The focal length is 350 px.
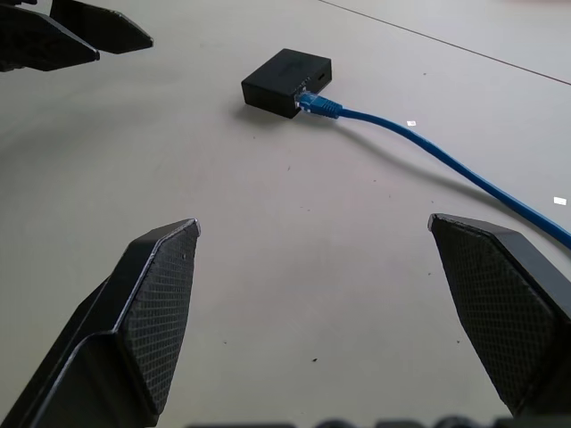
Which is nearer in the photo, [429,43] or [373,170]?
[373,170]

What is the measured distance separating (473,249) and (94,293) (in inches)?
3.16

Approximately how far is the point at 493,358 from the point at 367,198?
12.9cm

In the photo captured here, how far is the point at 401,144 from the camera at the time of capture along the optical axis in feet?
0.711

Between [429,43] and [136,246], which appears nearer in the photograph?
[136,246]

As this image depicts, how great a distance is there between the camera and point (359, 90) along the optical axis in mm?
260

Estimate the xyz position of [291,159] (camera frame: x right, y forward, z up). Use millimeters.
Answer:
(6, 222, 34)

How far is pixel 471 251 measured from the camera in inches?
3.17

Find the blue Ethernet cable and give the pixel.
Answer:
(419,144)

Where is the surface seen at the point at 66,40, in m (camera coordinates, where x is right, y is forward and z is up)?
(-0.125, 0.203, 0.101)

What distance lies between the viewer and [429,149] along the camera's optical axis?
20.5 cm

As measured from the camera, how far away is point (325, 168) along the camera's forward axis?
213 millimetres

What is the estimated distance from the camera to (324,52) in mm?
300

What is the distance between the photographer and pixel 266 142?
0.774ft

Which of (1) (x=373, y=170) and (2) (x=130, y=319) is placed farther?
(1) (x=373, y=170)

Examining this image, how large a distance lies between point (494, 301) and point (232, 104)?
0.234 meters

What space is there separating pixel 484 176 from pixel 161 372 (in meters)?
0.191

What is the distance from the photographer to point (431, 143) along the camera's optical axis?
0.206 m
